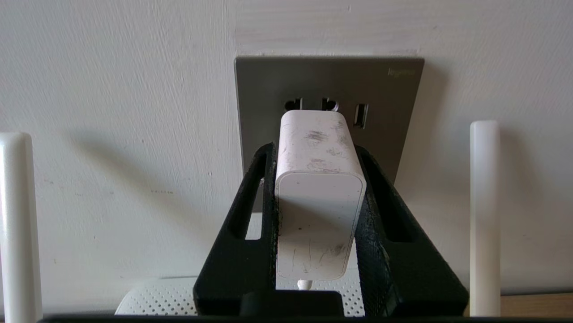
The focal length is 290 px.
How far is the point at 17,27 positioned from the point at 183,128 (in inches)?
3.15

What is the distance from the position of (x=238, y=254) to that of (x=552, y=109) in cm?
19.4

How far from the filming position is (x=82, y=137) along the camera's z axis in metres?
0.15

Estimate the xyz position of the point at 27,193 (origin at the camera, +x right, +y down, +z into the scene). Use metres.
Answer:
(-0.124, 0.013, 0.139)

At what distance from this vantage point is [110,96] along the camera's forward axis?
0.14 meters

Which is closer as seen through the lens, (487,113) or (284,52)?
(284,52)

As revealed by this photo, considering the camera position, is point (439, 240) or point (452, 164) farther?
point (439, 240)

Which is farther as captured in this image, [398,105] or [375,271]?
[398,105]

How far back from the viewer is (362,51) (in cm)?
14.1

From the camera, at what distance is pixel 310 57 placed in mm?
134

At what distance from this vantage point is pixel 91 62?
0.14 m

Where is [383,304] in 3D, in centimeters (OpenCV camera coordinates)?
(2.4, 3.4, 7.2)

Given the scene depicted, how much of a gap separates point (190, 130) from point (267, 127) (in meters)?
0.04

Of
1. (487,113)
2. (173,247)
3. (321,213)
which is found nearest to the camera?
(321,213)

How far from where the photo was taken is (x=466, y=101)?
0.16m

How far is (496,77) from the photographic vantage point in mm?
154

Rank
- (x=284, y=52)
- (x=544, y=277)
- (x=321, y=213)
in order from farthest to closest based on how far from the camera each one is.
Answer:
(x=544, y=277)
(x=284, y=52)
(x=321, y=213)

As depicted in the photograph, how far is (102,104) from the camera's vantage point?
0.15 metres

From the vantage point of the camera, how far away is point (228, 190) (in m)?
0.18

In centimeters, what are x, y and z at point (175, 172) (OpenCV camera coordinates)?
(-6.4, 0.3, 16.9)

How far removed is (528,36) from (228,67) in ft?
0.49

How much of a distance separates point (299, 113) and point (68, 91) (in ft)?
0.38

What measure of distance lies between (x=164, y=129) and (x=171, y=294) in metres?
0.12
